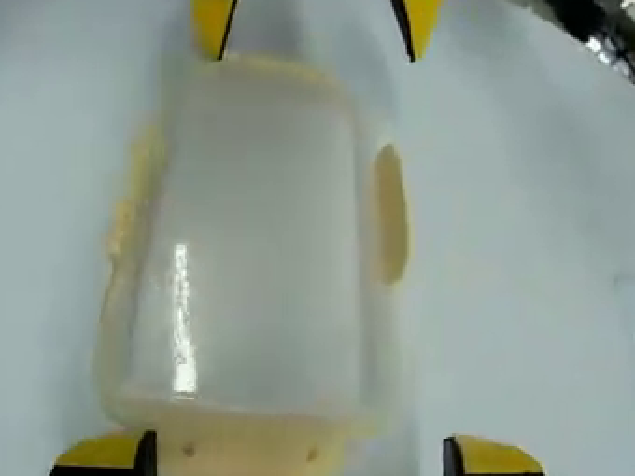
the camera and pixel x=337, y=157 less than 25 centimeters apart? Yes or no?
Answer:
Yes
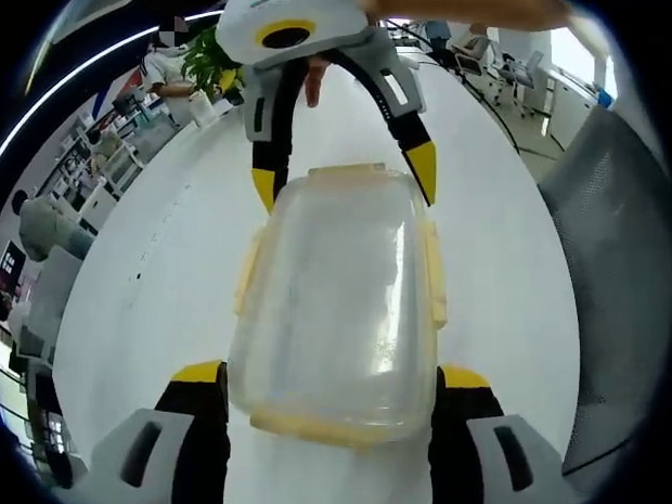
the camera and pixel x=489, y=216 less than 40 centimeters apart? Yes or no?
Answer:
Yes
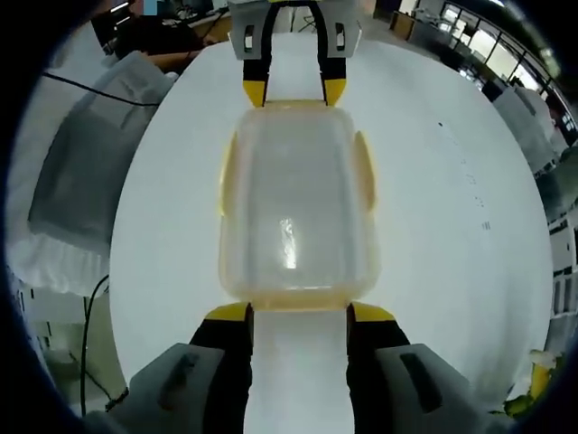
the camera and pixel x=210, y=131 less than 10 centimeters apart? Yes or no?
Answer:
No
